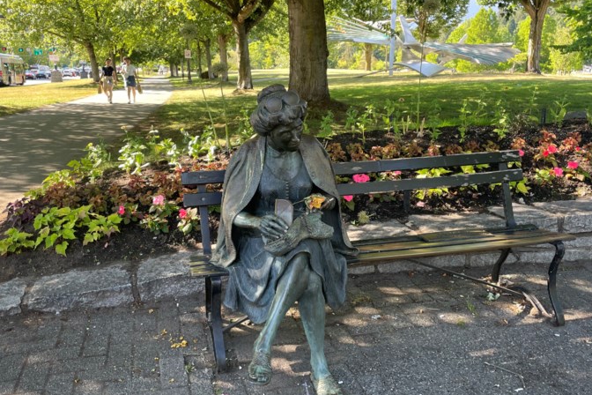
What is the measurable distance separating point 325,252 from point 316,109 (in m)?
7.40

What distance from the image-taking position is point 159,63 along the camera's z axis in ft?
195

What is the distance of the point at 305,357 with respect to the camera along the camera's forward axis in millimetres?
3373

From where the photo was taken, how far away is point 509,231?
167 inches

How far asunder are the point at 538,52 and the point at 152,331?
30.9 metres

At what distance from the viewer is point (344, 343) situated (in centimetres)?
351

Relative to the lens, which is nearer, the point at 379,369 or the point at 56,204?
the point at 379,369

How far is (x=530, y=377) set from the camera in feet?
10.2

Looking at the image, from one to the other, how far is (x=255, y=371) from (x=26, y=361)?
150 centimetres

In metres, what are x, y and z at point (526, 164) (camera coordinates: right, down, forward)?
(2.58, -0.37, 6.07)

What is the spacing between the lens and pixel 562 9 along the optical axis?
29948 millimetres

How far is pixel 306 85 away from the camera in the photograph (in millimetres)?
10569

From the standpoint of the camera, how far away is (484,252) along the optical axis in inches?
168

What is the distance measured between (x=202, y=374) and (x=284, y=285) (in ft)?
2.50

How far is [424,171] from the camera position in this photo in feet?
18.4

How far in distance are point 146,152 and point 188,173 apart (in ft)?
15.5

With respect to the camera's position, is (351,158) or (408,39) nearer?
(351,158)

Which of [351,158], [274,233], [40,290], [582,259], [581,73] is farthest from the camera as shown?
[581,73]

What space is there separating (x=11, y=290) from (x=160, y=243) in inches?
46.2

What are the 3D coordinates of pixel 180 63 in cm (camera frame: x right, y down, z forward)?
(-1150, -1333, 5395)

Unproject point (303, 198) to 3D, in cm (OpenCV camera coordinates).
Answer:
(5, 1, 334)

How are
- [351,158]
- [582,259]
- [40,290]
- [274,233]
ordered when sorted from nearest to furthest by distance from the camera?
1. [274,233]
2. [40,290]
3. [582,259]
4. [351,158]

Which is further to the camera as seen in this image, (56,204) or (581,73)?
(581,73)
